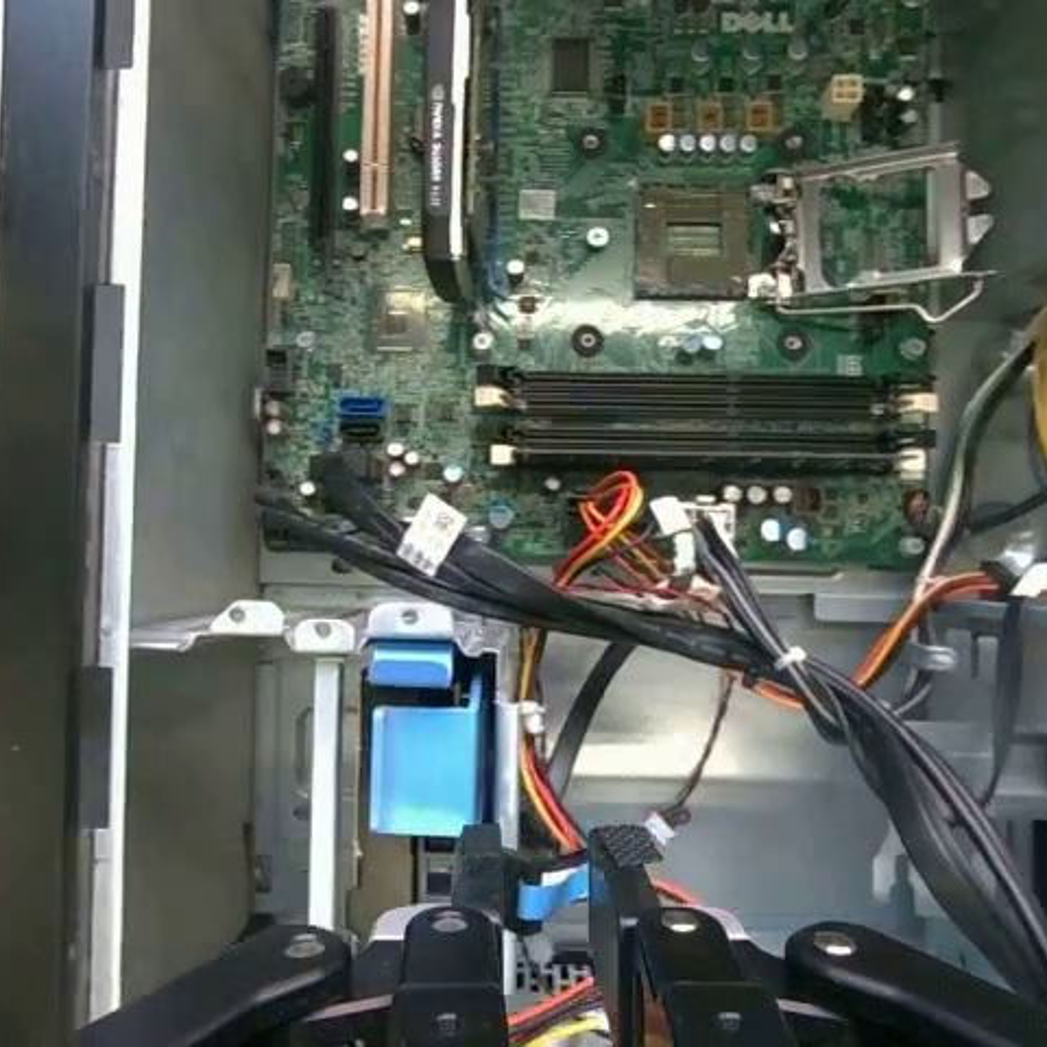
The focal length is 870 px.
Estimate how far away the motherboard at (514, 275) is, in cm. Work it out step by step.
Actual size: about 23.2 cm
Opposite edges: (272, 270), (920, 286)
Size in pixels = sqrt((920 - 272)^2 + (286 - 270)^2) = 648 px
Distance = focal length * actual size / size in pixels = 870 * 23.2 / 648 = 31.1 cm
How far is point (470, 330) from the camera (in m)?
0.322
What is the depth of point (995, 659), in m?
0.261
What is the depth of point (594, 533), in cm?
25.3
